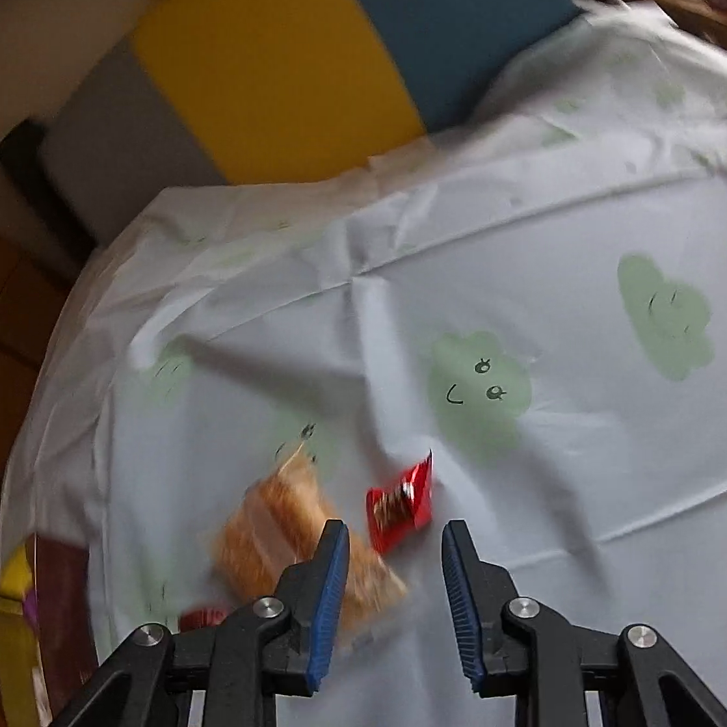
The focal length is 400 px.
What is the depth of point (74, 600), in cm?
18.8
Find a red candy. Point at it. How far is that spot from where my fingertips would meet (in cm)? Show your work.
Where the fingertips would meet: pixel (397, 533), depth: about 12.9 cm
Red candy: pixel (402, 501), depth: about 13.3 cm
Ahead = object depth - fingertip depth = 13.3 - 12.9 = 0.4 cm
Right of the fingertips: about 0.2 cm
Down from the fingertips: about -1.0 cm
Total distance = sqrt(ahead^2 + right^2 + down^2) = sqrt(0.4^2 + 0.2^2 + (-1.0)^2) = 1.1 cm
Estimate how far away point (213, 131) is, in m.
0.541
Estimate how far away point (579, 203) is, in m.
0.161
